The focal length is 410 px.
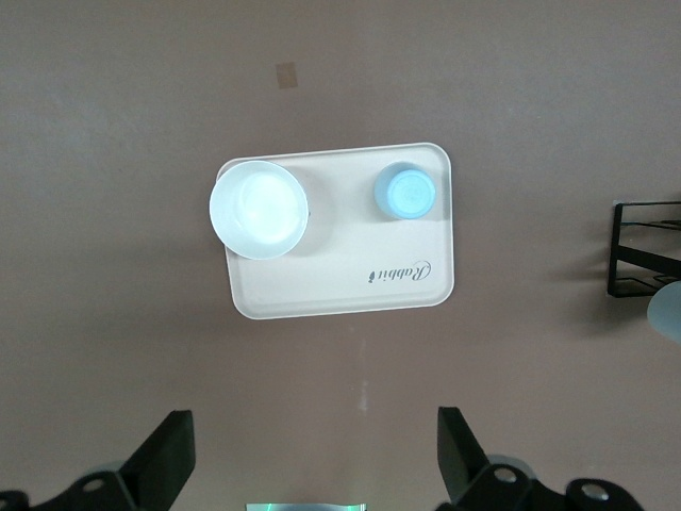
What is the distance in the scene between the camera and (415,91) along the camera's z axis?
522 millimetres

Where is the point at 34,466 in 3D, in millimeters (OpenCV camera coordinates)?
(-482, 322, 639)

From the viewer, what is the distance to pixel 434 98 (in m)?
0.524

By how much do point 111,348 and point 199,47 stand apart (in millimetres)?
434

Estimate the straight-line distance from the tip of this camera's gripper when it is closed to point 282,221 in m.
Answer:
0.392

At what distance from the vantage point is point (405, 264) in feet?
1.870

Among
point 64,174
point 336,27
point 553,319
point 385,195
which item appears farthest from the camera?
point 553,319

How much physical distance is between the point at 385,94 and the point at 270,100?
0.146 metres

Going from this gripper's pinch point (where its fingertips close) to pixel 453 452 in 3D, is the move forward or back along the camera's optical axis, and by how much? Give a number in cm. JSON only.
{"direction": "back", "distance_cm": 3.8}

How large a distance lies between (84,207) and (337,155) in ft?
1.143

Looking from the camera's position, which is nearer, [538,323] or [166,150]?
[166,150]

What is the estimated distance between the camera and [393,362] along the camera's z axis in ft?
1.975

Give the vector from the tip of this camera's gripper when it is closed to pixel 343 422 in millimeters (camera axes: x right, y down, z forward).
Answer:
(9, 183, 459)

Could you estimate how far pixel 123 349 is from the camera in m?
0.597

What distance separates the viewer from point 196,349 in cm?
59.7

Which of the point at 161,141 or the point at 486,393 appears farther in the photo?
the point at 486,393

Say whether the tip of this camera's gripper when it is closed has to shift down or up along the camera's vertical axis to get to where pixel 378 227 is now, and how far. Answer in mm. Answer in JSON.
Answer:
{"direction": "up", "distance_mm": 107}

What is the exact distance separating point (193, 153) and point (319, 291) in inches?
9.77

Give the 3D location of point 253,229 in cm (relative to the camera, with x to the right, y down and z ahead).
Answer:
(-11.7, -4.0, 53.7)

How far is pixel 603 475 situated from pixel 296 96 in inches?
28.82

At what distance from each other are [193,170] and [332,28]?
0.253 meters

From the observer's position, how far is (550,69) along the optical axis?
0.517 meters

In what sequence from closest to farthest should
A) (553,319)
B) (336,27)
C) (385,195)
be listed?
(385,195), (336,27), (553,319)

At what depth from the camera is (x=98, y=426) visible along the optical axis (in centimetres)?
62.4

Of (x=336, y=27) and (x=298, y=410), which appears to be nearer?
(x=336, y=27)

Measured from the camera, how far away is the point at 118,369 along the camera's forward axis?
604mm

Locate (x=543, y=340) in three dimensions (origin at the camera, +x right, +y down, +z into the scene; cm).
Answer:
(29.0, 11.6, 59.7)
